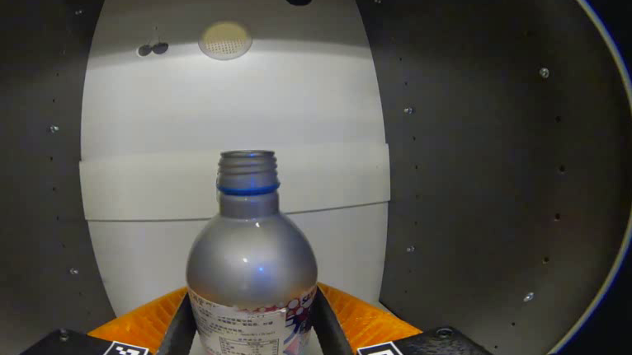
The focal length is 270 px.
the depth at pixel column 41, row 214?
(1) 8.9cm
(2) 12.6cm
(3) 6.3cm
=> (2) 12.6cm
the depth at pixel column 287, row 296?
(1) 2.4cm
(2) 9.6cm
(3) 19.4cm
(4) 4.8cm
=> (2) 9.6cm
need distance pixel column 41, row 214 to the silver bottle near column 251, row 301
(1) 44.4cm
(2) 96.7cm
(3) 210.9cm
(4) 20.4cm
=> (4) 20.4cm
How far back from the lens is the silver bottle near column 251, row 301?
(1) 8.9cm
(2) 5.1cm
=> (1) 8.9cm
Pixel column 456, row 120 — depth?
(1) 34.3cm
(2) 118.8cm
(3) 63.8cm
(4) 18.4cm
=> (4) 18.4cm
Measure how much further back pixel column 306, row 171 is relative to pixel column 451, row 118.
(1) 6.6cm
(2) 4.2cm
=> (1) 6.6cm
